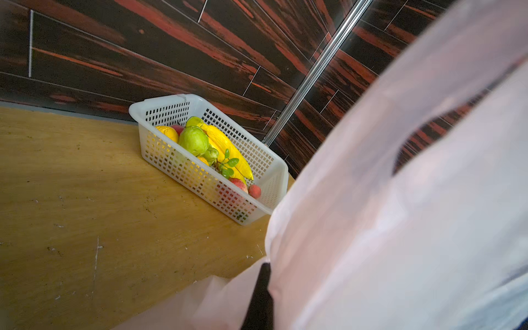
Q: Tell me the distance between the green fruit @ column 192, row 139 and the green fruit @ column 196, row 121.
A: approximately 7.4 centimetres
